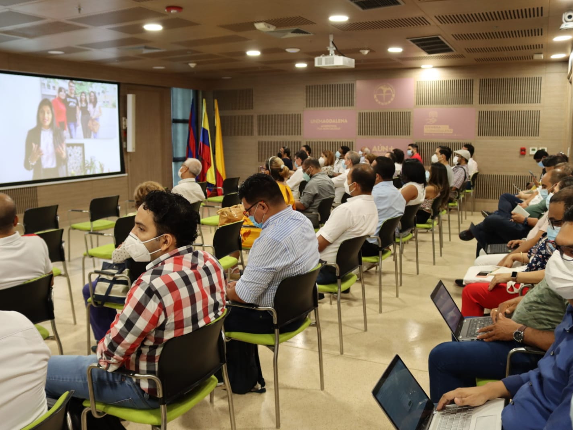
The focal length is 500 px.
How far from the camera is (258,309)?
2692mm

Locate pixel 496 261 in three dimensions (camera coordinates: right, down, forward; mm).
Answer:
(1725, 382, 4109)

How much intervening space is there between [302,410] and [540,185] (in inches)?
195

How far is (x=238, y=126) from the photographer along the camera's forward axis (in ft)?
42.0

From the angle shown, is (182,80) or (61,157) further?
(182,80)

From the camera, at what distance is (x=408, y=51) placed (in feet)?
27.3

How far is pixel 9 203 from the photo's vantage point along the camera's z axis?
10.4 ft

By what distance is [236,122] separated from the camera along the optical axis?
12.8 meters

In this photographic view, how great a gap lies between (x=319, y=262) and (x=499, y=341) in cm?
137

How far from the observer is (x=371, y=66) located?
34.1 ft

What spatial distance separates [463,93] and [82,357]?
987 cm

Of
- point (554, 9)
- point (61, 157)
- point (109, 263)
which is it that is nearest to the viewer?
point (109, 263)

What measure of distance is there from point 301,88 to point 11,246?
9650 mm

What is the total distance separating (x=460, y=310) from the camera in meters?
4.16

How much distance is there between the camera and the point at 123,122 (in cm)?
1060

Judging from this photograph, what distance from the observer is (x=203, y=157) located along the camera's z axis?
39.9 feet

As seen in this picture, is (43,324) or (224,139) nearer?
(43,324)

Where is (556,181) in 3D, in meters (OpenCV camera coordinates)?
(2.31, -0.29, 4.30)

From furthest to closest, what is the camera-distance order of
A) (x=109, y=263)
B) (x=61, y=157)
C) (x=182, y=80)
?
(x=182, y=80) > (x=61, y=157) > (x=109, y=263)

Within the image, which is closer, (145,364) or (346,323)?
(145,364)

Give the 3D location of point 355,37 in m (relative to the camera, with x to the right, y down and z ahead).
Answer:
(0.98, -2.52, 7.09)

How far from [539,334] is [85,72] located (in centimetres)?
943

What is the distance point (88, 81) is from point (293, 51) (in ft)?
14.0
